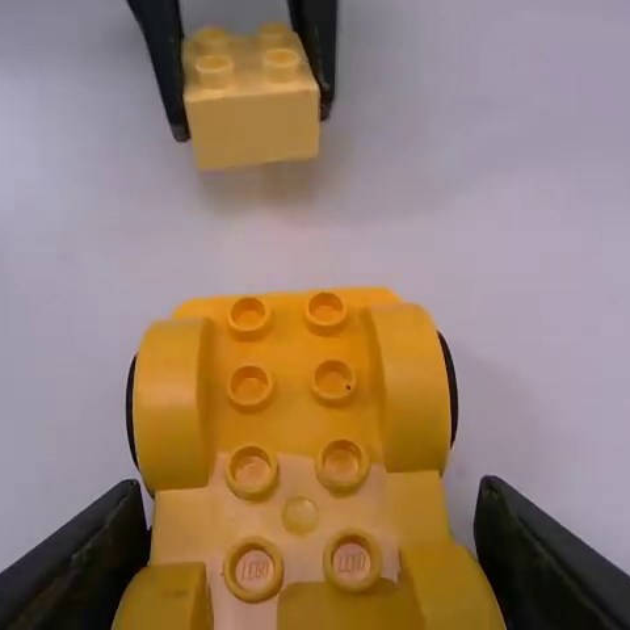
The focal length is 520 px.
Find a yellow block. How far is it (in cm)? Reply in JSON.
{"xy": [251, 95], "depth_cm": 12.3}
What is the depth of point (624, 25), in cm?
20.5
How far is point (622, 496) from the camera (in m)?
0.109
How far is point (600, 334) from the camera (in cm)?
13.1
